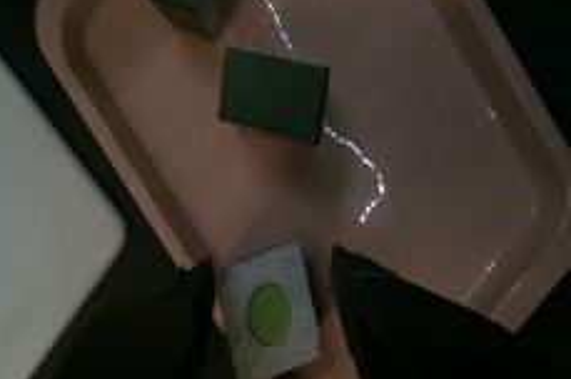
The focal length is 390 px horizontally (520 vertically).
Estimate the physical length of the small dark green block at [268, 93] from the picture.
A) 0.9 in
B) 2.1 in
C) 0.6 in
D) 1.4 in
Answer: D
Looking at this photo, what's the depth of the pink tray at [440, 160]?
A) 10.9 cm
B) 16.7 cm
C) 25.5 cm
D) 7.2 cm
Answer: B
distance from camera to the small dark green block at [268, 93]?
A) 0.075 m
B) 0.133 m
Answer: B
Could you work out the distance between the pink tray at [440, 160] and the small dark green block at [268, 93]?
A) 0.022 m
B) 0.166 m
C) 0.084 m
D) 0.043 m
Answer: C
